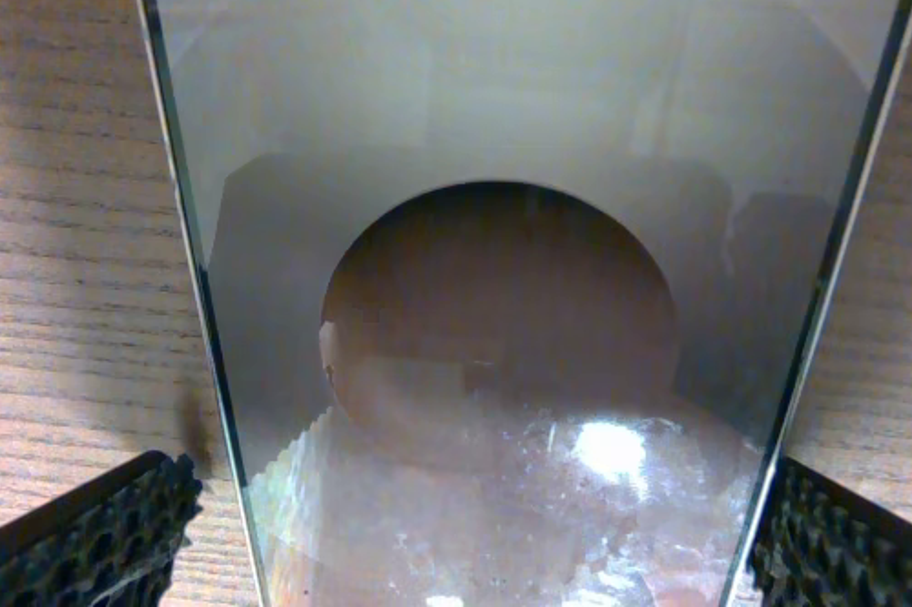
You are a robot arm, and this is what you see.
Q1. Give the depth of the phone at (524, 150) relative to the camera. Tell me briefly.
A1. Close to 7.0 centimeters.

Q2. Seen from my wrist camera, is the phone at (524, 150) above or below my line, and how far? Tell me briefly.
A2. Target offset 5.5 centimeters up.

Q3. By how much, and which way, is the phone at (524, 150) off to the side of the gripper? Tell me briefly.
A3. I'd say 0.7 centimeters right.

